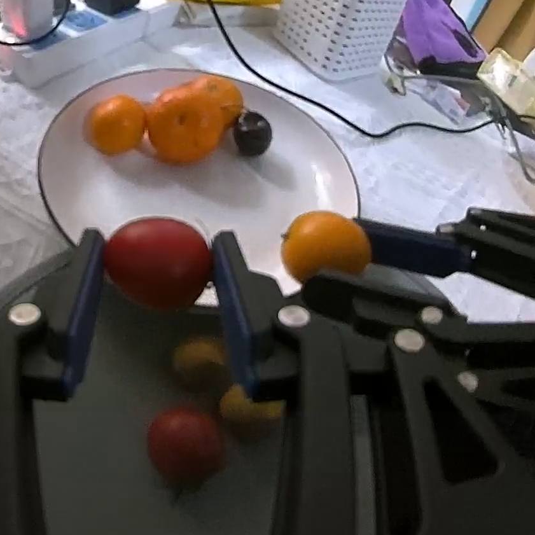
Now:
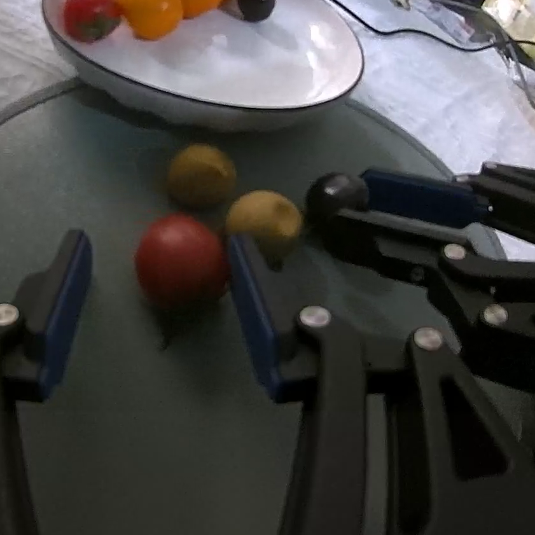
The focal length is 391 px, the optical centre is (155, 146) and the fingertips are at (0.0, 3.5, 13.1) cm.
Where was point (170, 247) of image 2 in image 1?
[176, 429]
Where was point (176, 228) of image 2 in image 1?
[181, 416]
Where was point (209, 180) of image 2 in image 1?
[208, 369]
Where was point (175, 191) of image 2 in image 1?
[178, 375]
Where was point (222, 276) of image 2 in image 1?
[219, 457]
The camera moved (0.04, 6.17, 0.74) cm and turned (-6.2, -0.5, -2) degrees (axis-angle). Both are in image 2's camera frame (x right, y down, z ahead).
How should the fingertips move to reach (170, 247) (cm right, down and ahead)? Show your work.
In image 1: (176, 429)
Lens distortion: too large to triangulate
Depth by eye ≈ 11.1 cm
Right of the camera = (x − centre x) × depth ÷ focal length = (170 − 155) × 11.1 ÷ 391 = 0.4 cm
Down from the camera = (y − centre y) × depth ÷ focal length = (247 − 146) × 11.1 ÷ 391 = 2.9 cm
From the fingertips = (right, down, depth) − fingertips = (0.4, 2.9, 11.1) − (0.0, 3.5, 13.1) = (0.4, -0.6, -2.0) cm
Between the fingers? maybe
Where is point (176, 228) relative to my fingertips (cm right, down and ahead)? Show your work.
In image 1: (181, 416)
Lens distortion: too large to triangulate
Depth by eye ≈ 11.6 cm
Right of the camera = (x − centre x) × depth ÷ focal length = (176 − 155) × 11.6 ÷ 391 = 0.6 cm
Down from the camera = (y − centre y) × depth ÷ focal length = (228 − 146) × 11.6 ÷ 391 = 2.4 cm
From the fingertips = (right, down, depth) − fingertips = (0.6, 2.4, 11.6) − (0.0, 3.5, 13.1) = (0.6, -1.1, -1.5) cm
Between the fingers? maybe
